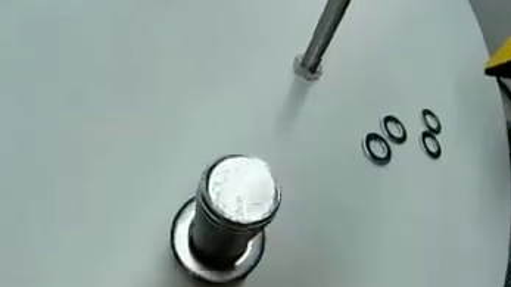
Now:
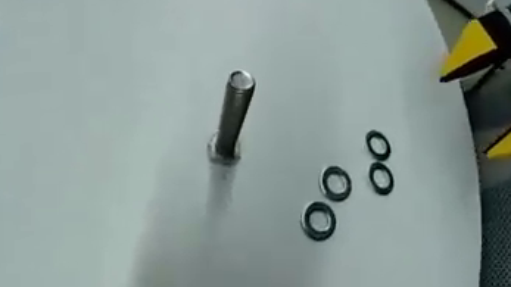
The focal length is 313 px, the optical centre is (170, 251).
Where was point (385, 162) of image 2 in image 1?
[435, 135]
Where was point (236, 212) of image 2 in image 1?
[308, 114]
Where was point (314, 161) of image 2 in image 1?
[377, 106]
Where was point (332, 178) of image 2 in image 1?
[390, 124]
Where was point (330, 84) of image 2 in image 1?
[396, 66]
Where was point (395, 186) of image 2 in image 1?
[442, 154]
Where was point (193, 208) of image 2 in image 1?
[272, 98]
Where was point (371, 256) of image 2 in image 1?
[418, 198]
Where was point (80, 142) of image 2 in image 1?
[185, 31]
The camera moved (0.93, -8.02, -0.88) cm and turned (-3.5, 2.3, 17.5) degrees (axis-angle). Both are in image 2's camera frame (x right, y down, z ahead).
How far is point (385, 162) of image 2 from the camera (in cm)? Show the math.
Match in image 1: (435, 135)
Lens distortion: too large to triangulate
Depth by eye ≈ 14.7 cm
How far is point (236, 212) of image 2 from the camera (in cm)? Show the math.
Match in image 1: (308, 114)
Lens distortion: too large to triangulate
Depth by eye ≈ 14.8 cm
